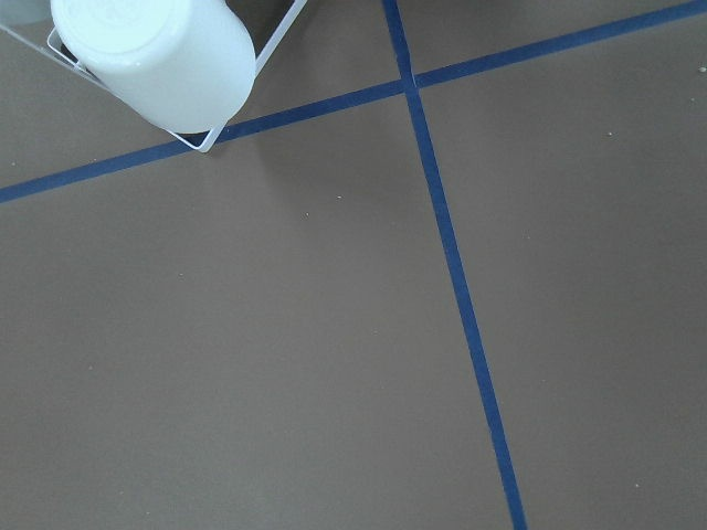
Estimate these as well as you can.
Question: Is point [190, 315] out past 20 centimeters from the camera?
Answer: yes

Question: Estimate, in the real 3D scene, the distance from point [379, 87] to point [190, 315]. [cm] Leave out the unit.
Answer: 21.2

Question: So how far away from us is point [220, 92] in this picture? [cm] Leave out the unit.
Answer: 25.4

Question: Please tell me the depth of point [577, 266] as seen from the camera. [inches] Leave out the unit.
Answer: 14.3

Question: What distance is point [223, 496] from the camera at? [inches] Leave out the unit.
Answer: 15.0

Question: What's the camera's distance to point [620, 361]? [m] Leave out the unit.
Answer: 0.365

